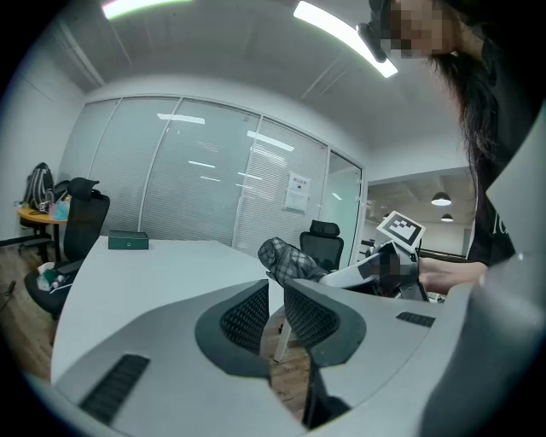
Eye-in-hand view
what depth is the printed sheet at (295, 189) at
157.8 centimeters
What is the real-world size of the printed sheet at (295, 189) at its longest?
45.6 centimeters
